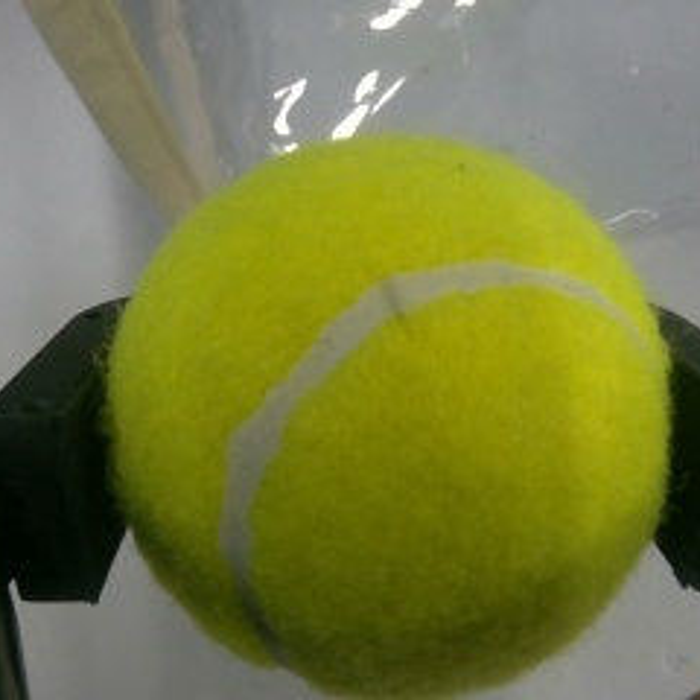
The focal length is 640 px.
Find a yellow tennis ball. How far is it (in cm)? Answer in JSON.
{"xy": [389, 357], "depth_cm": 5.9}
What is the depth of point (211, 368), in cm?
6.4
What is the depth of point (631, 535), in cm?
6.6
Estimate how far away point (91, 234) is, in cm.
20.6
